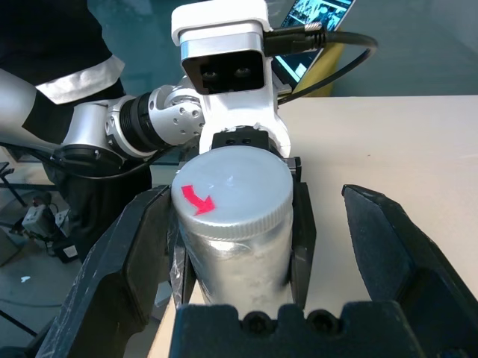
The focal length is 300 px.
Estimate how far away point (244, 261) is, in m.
0.126
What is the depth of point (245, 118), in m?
0.221
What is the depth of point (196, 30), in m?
0.165
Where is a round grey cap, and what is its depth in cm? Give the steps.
Location: (231, 193)
Endpoints: (172, 193), (292, 193)
Apparent size = 292 - 172 = 120 px
Real size ≈ 5.2 cm
Depth = focal length · real size / apparent size = 300 · 5.2 / 120 = 13.0 cm
